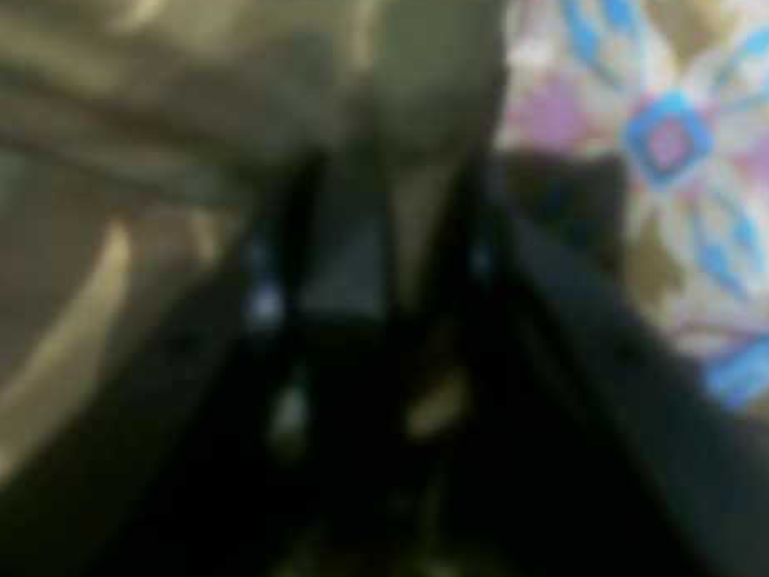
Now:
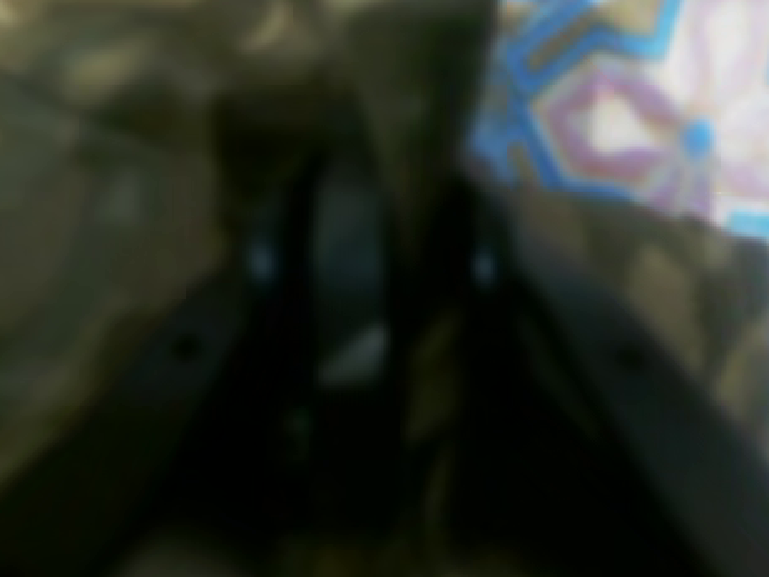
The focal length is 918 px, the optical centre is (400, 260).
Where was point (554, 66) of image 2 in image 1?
hidden
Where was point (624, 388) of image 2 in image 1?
on the gripper
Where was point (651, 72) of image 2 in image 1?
out of view
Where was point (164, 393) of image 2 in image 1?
on the gripper
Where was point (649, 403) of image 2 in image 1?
on the gripper
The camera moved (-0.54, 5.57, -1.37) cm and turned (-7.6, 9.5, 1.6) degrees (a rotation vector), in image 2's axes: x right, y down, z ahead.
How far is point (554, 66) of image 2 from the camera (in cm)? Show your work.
In image 1: hidden, so can't triangulate
Depth by eye ≈ 19.4 cm
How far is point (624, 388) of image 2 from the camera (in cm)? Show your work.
In image 1: it moves with the camera, so can't triangulate
Depth by eye ≈ 7.9 cm
